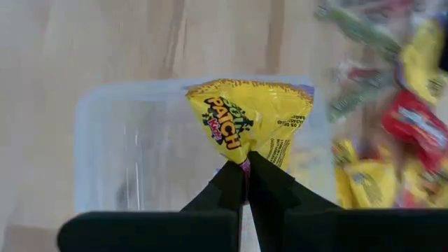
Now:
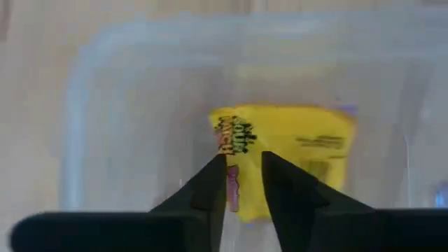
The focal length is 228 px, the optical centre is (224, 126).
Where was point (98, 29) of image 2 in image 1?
[69, 79]
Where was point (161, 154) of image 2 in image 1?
[120, 157]
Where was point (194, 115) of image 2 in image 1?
[141, 131]
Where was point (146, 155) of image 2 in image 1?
[110, 159]
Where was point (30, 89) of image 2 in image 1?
[14, 122]
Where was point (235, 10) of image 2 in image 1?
[162, 67]
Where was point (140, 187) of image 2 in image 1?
[107, 181]
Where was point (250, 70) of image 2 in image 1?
[173, 101]
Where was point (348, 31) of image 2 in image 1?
[226, 78]
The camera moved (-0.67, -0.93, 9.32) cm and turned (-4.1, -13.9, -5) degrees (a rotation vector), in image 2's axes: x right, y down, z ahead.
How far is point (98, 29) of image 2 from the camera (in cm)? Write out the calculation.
Same point in image 1: (69, 79)
Lens distortion: small
Without the rotation = (69, 79) rotated by (4.1, 13.9, 5) degrees = (142, 58)
Shift in x = 142 - 98 = 44 px
Pixels from centre = 142 - 224 = -82 px
Depth = (focal length * move right - pixels from centre * move ahead) / shift = (228 * (-0.67) - (-82) * 9.32) / 44 = (-152.76 - (-764.24)) / 44 = 611.48 / 44 = 13.9 cm
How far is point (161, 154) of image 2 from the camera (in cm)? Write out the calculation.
Same point in image 1: (120, 157)
Lens distortion: small
Without the rotation = (120, 157) rotated by (4.1, 13.9, 5) degrees = (180, 133)
Shift in y = 133 - 154 = -21 px
Pixels from centre = 133 - 126 = 7 px
Depth = (focal length * move down - pixels from centre * move ahead) / shift = (228 * (-0.93) - 7 * 9.32) / (-21) = (-212.04 - 65.24) / (-21) = -277.28 / (-21) = 13.2 cm
